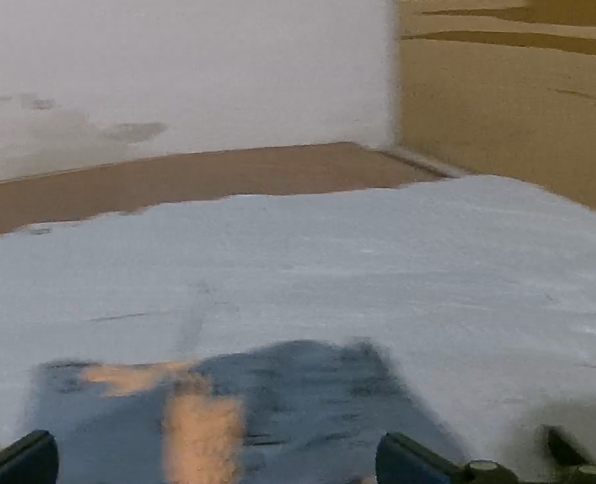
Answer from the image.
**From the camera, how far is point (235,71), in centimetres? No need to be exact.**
145 centimetres

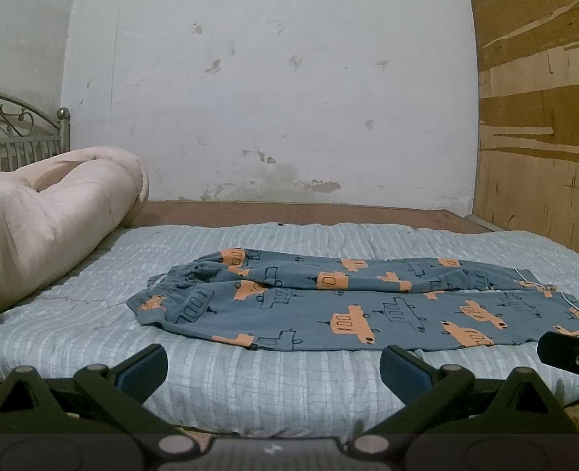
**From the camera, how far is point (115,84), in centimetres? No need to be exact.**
157 centimetres

